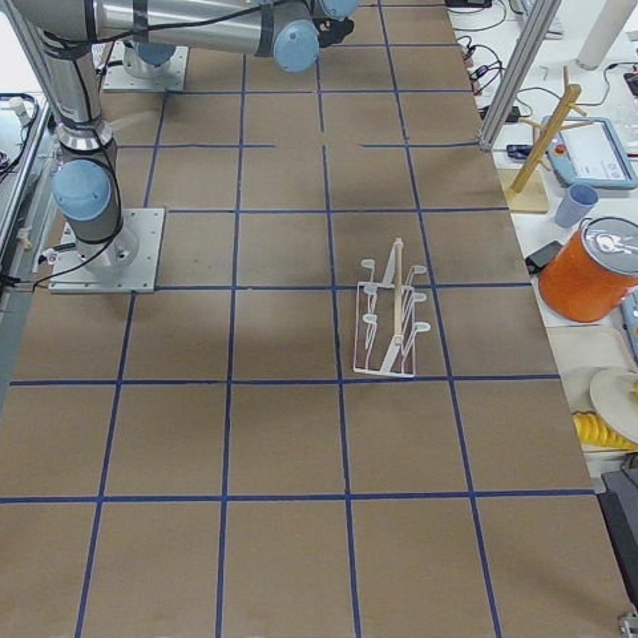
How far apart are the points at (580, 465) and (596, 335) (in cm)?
37.5
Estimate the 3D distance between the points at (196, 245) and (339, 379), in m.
0.501
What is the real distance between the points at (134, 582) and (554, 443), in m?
0.849
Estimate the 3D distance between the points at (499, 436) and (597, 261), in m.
0.439
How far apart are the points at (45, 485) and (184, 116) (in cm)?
108.4
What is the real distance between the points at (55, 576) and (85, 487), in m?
0.155
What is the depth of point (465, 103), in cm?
150.6
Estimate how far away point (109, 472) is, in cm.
97.1
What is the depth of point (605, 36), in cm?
160.9
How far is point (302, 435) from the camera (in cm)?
100.4
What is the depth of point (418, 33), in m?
1.689
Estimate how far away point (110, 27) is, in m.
0.743
